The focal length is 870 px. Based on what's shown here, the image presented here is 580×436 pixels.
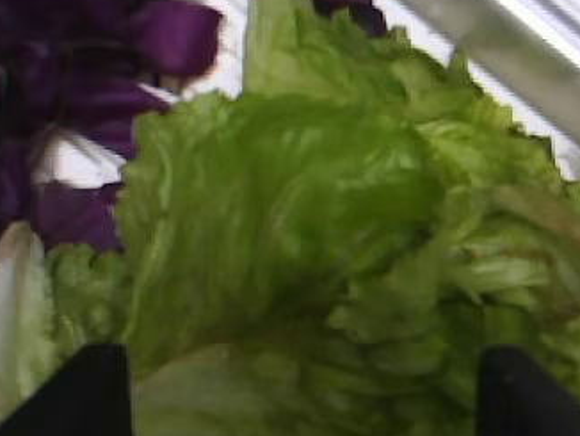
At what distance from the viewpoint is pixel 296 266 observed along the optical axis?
0.16m

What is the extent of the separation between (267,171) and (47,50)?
5.1cm

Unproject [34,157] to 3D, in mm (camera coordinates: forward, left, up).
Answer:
(180, 53, 13)

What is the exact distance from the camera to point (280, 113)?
162 millimetres

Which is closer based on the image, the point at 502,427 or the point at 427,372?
the point at 502,427

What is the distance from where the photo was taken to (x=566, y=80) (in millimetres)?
166

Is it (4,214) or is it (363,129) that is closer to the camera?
(363,129)

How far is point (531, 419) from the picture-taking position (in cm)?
9.6

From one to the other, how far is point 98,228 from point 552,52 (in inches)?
3.79

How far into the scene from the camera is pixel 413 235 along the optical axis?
0.15m

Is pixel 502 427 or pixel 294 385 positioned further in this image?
pixel 294 385

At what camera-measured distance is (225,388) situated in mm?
173

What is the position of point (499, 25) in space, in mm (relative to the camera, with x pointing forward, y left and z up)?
(165, -40, 37)

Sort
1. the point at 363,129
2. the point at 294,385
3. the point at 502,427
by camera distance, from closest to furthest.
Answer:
the point at 502,427, the point at 363,129, the point at 294,385

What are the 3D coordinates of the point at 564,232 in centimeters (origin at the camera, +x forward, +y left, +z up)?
(15.6, -5.0, -0.3)

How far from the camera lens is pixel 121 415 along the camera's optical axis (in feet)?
0.37

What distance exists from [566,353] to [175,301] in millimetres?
73

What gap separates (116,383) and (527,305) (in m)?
0.08

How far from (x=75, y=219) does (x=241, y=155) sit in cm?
4.2

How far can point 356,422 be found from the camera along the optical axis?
6.68 inches

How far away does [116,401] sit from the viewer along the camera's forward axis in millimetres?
110

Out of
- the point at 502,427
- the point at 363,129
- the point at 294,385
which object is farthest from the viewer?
the point at 294,385
